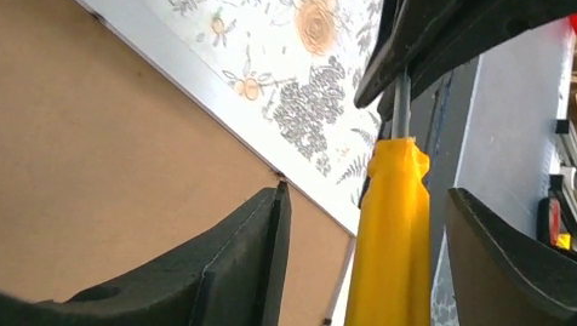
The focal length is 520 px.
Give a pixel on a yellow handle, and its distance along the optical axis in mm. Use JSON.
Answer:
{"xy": [390, 256], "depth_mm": 120}

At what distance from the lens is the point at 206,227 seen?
0.267 meters

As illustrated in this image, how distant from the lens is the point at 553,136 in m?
0.879

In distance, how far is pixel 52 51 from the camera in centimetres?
20.7

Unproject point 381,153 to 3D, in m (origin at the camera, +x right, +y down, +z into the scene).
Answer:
(0.026, -0.003, 0.142)

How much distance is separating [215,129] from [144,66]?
0.048 metres

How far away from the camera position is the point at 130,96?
23.2cm

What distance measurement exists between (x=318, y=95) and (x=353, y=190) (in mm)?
83

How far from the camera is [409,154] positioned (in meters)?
0.138

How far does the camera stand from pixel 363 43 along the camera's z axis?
0.403 m

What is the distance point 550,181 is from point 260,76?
2.362 feet

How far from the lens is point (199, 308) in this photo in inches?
3.03

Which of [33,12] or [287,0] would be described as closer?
[33,12]

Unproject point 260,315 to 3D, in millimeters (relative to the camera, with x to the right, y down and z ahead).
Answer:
(-5, 31, 113)

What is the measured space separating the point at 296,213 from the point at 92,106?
0.455 ft

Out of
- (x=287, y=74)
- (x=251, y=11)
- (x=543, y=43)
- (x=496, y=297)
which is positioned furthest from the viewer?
(x=543, y=43)

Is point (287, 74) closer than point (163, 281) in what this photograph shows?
No

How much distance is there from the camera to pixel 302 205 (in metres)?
0.322
